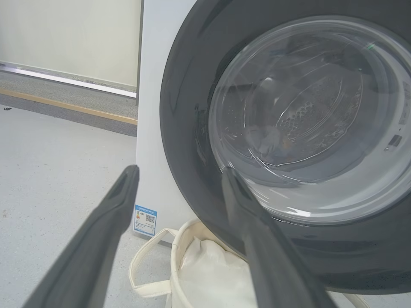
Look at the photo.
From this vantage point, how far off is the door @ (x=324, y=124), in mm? About 406 millimetres.
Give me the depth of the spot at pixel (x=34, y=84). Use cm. Depth: 102.5 centimetres.
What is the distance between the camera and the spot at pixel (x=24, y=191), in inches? Somewhere near 22.9 inches.
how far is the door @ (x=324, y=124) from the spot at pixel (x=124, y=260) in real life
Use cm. The distance is about 54.8 centimetres.
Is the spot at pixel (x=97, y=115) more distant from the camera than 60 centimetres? yes
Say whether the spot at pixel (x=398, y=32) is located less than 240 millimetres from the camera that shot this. no
